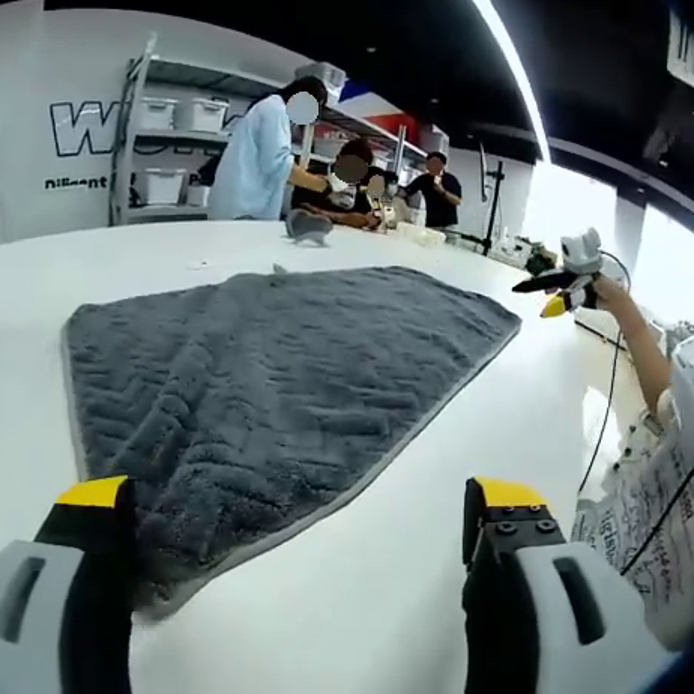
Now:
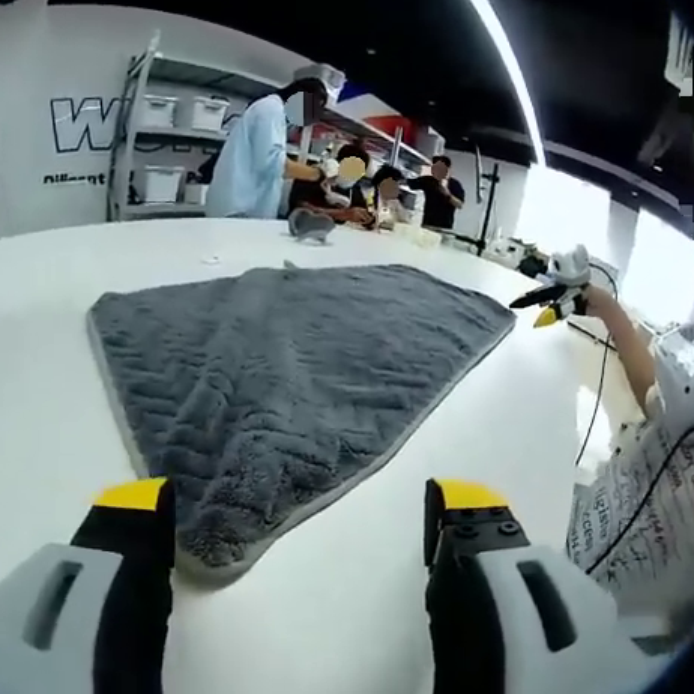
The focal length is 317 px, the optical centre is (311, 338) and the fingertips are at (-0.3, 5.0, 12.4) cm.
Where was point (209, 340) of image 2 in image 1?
[175, 355]
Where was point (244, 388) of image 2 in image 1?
[202, 409]
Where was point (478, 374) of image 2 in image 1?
[473, 389]
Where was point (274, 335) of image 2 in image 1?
[244, 350]
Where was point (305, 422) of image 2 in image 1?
[258, 453]
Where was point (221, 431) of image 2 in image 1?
[170, 458]
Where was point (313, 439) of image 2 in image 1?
[263, 473]
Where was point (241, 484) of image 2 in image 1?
[171, 524]
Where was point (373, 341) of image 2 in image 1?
[356, 355]
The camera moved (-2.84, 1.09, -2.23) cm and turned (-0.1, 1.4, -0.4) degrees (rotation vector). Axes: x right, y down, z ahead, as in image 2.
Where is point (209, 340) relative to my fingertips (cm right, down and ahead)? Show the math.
Match in image 1: (175, 355)
Lens distortion: too large to triangulate
Depth ≈ 25.3 cm
Right of the camera ≈ -8.4 cm
Down from the camera ≈ 0.2 cm
Offset = (right, down, depth) - fingertips = (-8.4, 0.2, 25.3) - (-0.3, 5.0, 12.4) = (-8.1, -4.8, 12.9) cm
Between the fingers? no
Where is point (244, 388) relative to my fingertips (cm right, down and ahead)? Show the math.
Match in image 1: (202, 409)
Lens distortion: too large to triangulate
Depth ≈ 20.4 cm
Right of the camera = (x - centre x) · depth / focal length = (244 - 311) · 20.4 / 317 = -4.3 cm
Down from the camera = (y - centre y) · depth / focal length = (388 - 338) · 20.4 / 317 = 3.2 cm
Offset = (right, down, depth) - fingertips = (-4.3, 3.2, 20.4) - (-0.3, 5.0, 12.4) = (-4.0, -1.8, 8.0) cm
Between the fingers? no
